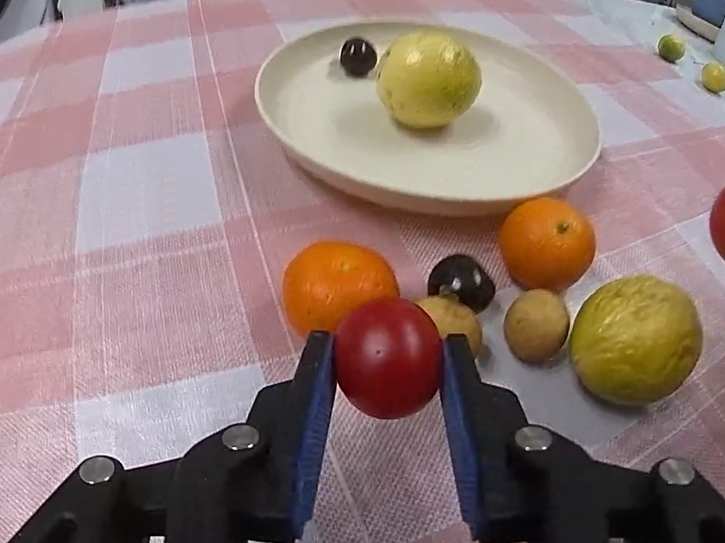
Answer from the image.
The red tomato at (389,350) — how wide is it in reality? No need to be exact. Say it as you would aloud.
Twenty-six millimetres
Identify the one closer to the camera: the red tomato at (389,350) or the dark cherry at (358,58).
The red tomato
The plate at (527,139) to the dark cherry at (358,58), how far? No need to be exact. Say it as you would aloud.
One hundred eighteen millimetres
